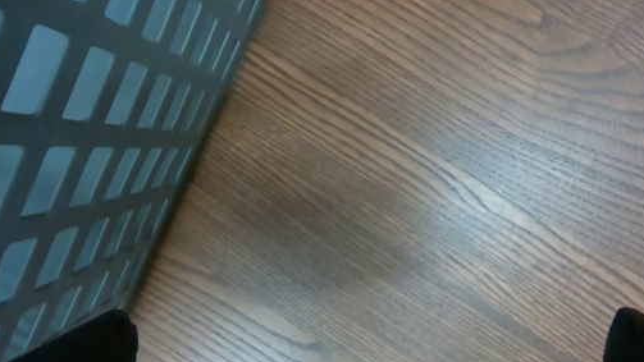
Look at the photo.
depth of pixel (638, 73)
That's 26.6 cm.
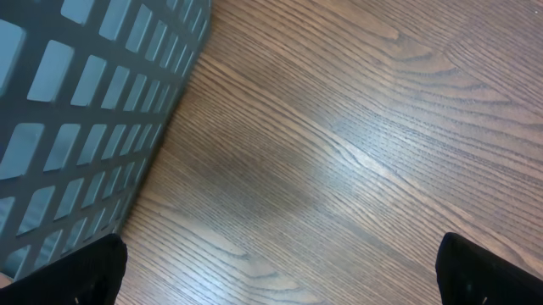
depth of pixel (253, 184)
That's 30.1 cm.
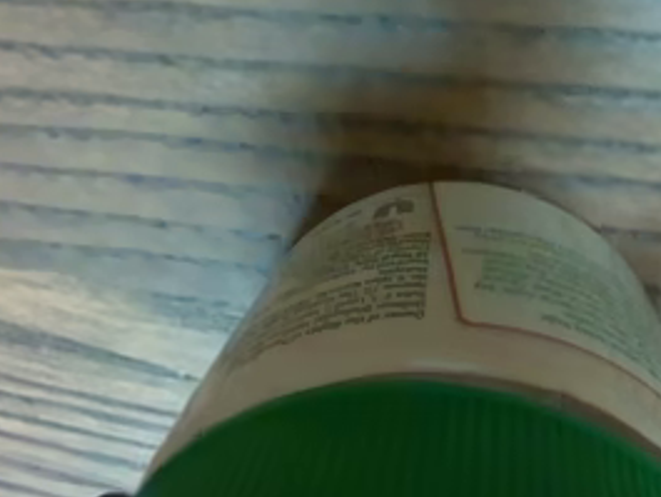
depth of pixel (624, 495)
That's 6.6 cm.
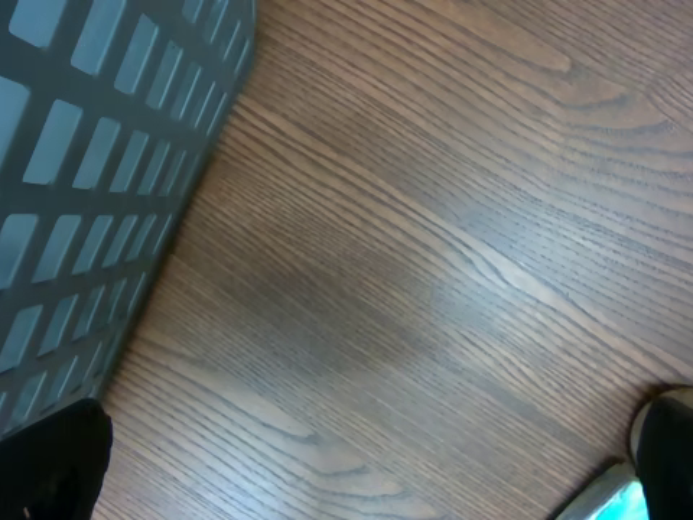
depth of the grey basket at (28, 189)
That's 13.8 cm.
